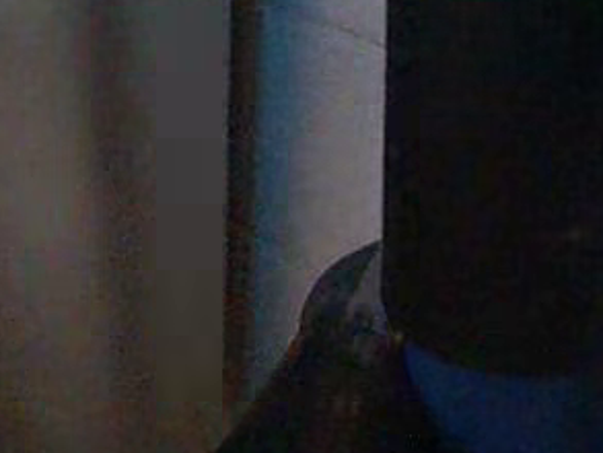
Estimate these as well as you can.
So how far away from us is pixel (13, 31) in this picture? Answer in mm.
571

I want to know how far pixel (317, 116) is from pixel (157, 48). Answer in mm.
181

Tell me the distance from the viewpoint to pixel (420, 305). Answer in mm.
62

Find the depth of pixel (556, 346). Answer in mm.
59

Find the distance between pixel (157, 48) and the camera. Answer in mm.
641

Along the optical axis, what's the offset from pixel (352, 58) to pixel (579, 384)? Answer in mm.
-665

